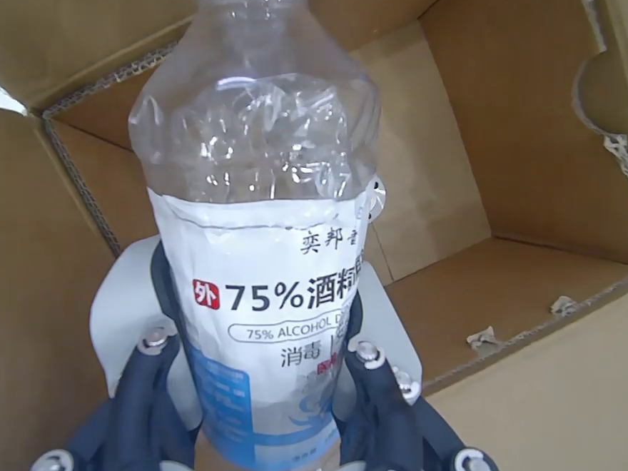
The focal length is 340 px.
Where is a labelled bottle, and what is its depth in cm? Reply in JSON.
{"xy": [252, 128], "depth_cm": 6.7}
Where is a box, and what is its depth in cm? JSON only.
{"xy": [490, 23], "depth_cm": 24.1}
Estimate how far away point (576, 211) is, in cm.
24.1
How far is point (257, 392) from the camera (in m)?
0.098
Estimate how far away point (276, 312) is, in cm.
8.4
